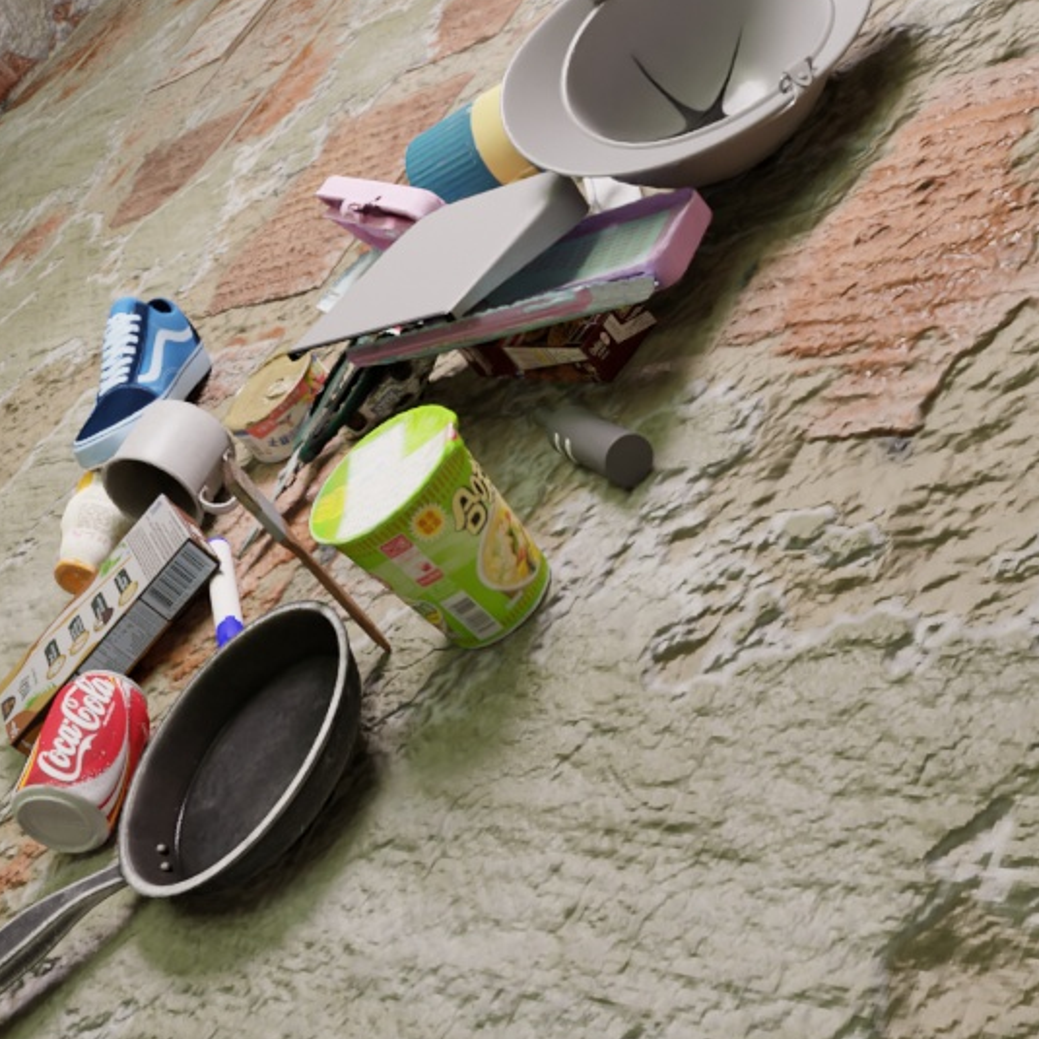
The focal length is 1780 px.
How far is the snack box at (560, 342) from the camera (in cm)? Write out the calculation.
Edge pixels: (468, 364), (656, 322)
Actual size ~ 12.3 cm
Size in the image = sqrt((656 - 468)**2 + (364 - 322)**2) = 193 px
Distance from the camera = focal length * actual size / size in the image = 1780 * 12.3 / 193 = 113.4 cm
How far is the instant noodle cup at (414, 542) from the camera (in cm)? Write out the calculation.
Edge pixels: (362, 438), (499, 642)
Actual size ~ 13.3 cm
Size in the image = sqrt((499 - 362)**2 + (642 - 438)**2) = 246 px
Distance from the camera = focal length * actual size / size in the image = 1780 * 13.3 / 246 = 96.2 cm
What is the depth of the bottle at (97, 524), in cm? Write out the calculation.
Edge pixels: (100, 470), (70, 594)
Actual size ~ 9.8 cm
Size in the image = sqrt((100 - 70)**2 + (594 - 470)**2) = 128 px
Distance from the camera = focal length * actual size / size in the image = 1780 * 9.8 / 128 = 136.3 cm
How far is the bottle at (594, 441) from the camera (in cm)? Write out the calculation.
Edge pixels: (536, 413), (650, 473)
Actual size ~ 7.4 cm
Size in the image = sqrt((650 - 536)**2 + (473 - 413)**2) = 129 px
Distance from the camera = focal length * actual size / size in the image = 1780 * 7.4 / 129 = 102.1 cm
